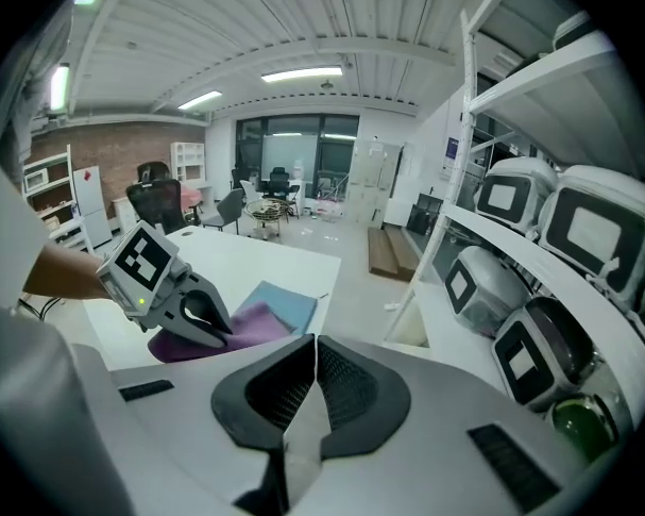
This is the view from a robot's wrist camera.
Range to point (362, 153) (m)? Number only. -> 2.86
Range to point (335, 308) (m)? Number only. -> 1.43
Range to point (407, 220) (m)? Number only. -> 3.20
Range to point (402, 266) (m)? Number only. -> 1.86
